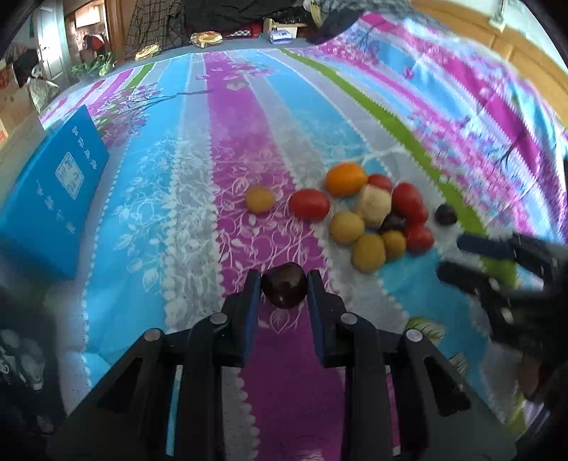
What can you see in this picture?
A black gripper is over a colourful striped, leaf-patterned cloth with a dark round object between its fingers, a cluster of small fruit-like objects ahead, and a box at the left.
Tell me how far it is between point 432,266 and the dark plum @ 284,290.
13.8 cm
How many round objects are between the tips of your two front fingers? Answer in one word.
One
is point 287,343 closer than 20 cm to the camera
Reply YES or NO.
YES
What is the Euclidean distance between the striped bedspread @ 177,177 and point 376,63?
70.5 cm
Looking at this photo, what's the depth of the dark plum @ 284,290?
11.1 cm
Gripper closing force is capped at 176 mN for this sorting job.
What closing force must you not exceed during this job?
I must not exceed 176 mN.
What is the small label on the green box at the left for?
The box is blue, not green.
